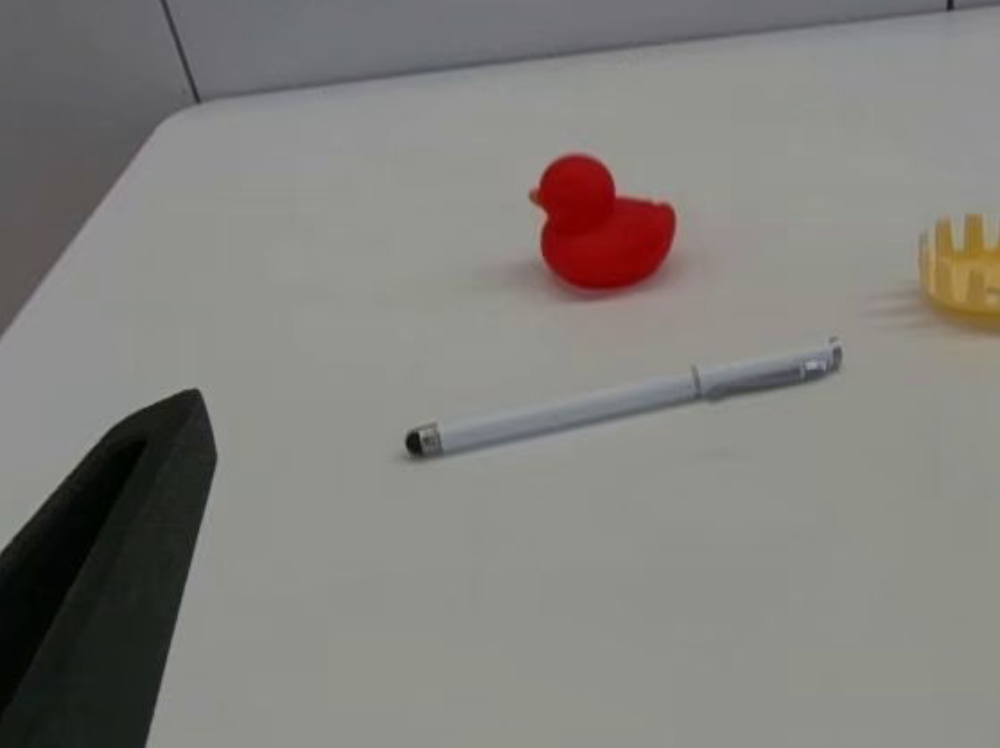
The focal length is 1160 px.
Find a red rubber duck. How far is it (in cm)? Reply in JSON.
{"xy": [609, 230], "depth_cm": 41.4}
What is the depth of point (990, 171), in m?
0.457
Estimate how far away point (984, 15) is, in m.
0.585
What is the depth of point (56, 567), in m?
0.094
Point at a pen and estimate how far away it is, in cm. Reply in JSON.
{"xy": [762, 374], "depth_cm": 36.5}
